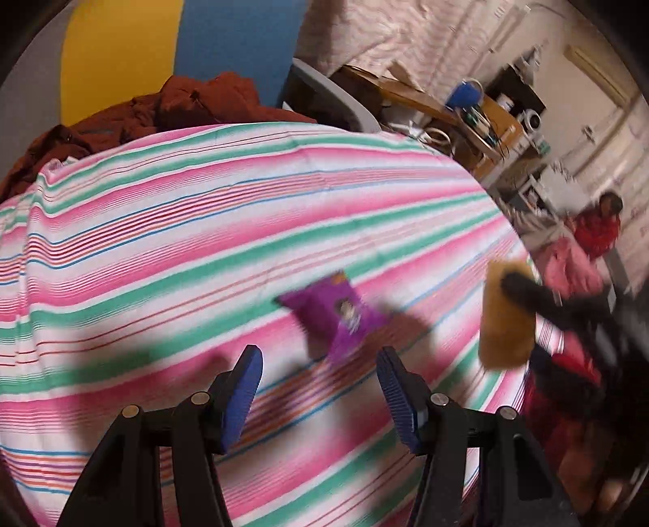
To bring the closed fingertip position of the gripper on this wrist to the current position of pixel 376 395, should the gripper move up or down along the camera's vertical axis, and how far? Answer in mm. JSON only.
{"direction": "down", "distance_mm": 48}

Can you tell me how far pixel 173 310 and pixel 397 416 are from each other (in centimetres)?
15.1

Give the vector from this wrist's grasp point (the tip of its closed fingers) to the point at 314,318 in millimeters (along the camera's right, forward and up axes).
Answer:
(-3, 39, 11)

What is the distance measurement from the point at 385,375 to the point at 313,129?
31.8 centimetres

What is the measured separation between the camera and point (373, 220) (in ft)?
0.848

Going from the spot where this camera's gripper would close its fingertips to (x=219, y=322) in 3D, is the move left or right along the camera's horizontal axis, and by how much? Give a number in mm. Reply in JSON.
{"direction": "left", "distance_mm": 67}

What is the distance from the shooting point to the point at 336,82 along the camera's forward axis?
2.121ft

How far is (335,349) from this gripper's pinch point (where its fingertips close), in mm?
31

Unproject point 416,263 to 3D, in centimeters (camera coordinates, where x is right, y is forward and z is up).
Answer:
(10.4, 25.0, 2.1)

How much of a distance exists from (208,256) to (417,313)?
0.617 feet

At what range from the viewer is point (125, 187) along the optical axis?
0.581ft

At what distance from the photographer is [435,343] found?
0.687 ft

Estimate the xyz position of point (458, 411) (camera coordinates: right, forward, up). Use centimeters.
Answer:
(4.7, 6.6, -4.3)

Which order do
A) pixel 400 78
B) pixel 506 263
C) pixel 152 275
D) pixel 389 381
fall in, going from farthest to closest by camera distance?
pixel 400 78
pixel 152 275
pixel 506 263
pixel 389 381

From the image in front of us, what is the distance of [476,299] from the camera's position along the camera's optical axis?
0.261m

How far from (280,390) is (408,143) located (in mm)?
466

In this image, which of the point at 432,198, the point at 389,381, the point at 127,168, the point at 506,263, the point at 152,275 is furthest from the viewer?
the point at 432,198

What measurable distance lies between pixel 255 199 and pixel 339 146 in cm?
15.9

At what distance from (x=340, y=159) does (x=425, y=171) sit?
0.178 metres

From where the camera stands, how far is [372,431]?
0.154m

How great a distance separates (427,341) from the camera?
207mm

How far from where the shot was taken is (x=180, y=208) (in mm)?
188

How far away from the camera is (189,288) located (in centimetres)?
16.2

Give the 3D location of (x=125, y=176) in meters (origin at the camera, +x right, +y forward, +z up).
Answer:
(-0.198, 0.182, 0.110)

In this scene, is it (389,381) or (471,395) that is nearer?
(389,381)

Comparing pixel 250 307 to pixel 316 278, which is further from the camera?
pixel 316 278
